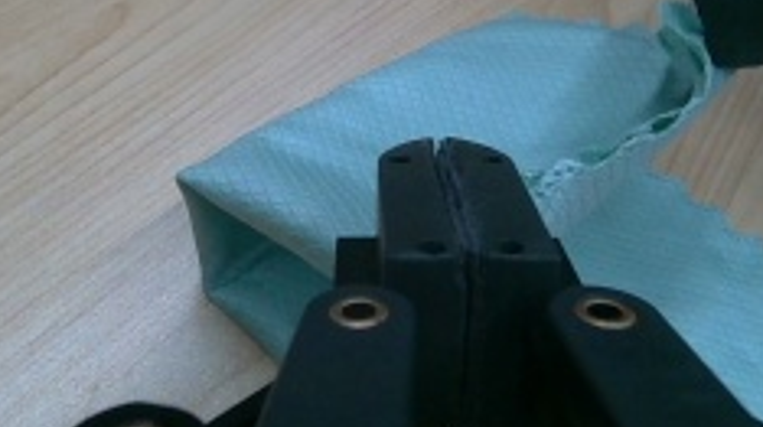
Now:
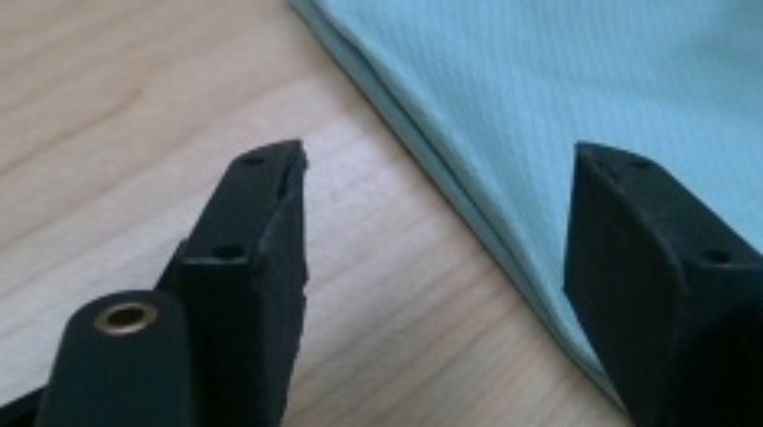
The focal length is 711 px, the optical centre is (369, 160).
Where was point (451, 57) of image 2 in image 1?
hidden
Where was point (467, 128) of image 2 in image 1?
hidden
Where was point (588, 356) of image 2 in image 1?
out of view
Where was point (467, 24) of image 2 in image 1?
hidden
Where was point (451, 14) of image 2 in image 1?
hidden
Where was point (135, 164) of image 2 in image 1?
out of view
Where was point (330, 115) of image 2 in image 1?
hidden
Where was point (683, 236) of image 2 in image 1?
on the gripper
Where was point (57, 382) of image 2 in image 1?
on the gripper
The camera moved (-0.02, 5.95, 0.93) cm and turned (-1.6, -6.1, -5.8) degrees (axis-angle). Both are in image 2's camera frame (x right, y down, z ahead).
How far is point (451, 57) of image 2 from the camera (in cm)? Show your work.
Match in image 1: hidden, so can't triangulate
Estimated depth ~ 15.7 cm
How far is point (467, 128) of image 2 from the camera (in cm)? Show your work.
Match in image 1: hidden, so can't triangulate
Estimated depth ~ 14.3 cm
